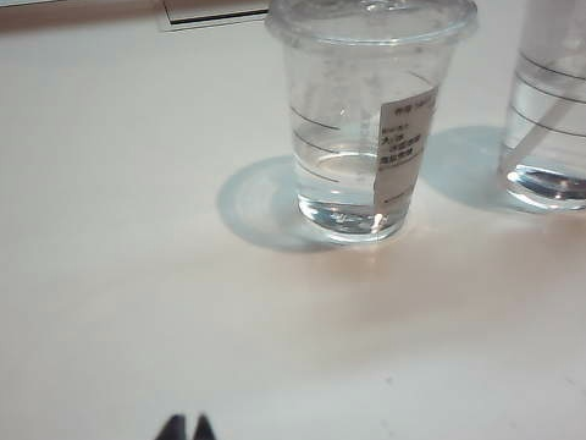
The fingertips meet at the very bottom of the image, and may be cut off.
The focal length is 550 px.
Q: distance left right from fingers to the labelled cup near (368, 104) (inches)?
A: right 2.5 in
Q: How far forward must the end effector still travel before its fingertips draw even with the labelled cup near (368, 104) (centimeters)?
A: 18.0 cm
